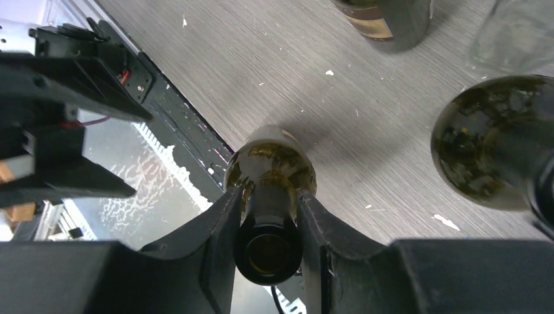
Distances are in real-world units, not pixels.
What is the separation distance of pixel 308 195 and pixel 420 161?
0.263 m

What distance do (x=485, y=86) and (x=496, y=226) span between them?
9.38 inches

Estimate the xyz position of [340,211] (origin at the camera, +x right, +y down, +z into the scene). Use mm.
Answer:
(93, 72, 396)

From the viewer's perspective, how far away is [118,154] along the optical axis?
2.031 feet

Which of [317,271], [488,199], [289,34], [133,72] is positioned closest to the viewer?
[317,271]

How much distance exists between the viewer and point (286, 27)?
39.8cm

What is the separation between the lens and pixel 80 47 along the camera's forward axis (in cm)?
46.0

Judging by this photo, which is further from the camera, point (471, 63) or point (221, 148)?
point (221, 148)

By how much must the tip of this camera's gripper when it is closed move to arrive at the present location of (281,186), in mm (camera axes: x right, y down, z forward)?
(8, -2, 28)

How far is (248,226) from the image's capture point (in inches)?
4.88

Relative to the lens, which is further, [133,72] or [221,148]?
[133,72]

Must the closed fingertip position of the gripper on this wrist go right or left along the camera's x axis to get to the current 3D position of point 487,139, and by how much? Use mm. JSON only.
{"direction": "right", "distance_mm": 102}

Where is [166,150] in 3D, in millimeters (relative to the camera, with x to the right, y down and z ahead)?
(-206, -19, 543)

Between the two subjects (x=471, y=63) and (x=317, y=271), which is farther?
(x=471, y=63)

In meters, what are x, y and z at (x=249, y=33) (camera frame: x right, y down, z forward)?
(-0.036, -0.193, 0.426)

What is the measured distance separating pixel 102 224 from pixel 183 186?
309 millimetres

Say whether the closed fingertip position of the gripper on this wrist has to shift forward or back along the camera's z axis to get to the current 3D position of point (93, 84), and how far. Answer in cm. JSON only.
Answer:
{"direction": "forward", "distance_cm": 9.1}

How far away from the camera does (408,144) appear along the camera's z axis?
34.2 cm

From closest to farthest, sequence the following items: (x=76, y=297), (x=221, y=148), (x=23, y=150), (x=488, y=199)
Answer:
(x=76, y=297) < (x=488, y=199) < (x=23, y=150) < (x=221, y=148)

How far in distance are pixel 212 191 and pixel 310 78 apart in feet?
0.840

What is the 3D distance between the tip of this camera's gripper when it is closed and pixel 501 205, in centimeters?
12.6

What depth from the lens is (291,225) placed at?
0.414 feet

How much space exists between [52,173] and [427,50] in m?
0.414

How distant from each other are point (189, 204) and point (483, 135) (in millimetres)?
482

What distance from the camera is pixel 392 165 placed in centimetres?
35.4

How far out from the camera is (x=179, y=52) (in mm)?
499

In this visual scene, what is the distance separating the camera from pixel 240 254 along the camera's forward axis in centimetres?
11.9
